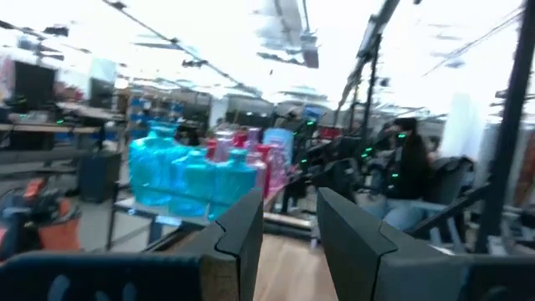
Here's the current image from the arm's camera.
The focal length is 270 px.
- How far must the jaws travel forward to reach the level of the blue vase seen at (194, 170)?
a. 26.1 centimetres
b. 6.2 centimetres
c. 12.8 centimetres
- a
- left or right to line up w/ the blue vase seen at (194, 170)?
a. left
b. right
- a
